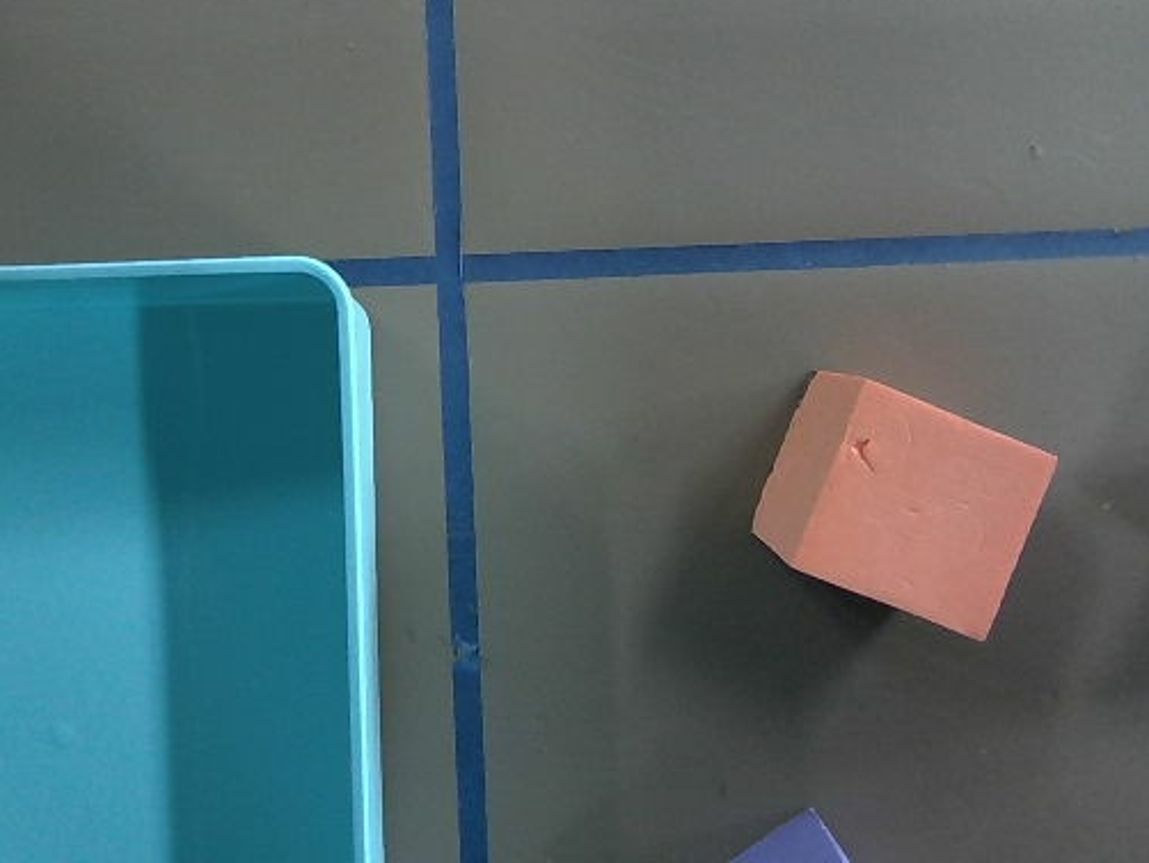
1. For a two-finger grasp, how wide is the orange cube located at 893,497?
Around 7.8 centimetres.
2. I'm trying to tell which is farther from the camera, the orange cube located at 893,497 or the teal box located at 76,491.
The teal box.
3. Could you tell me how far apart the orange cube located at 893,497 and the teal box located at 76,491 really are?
Around 27.0 centimetres.
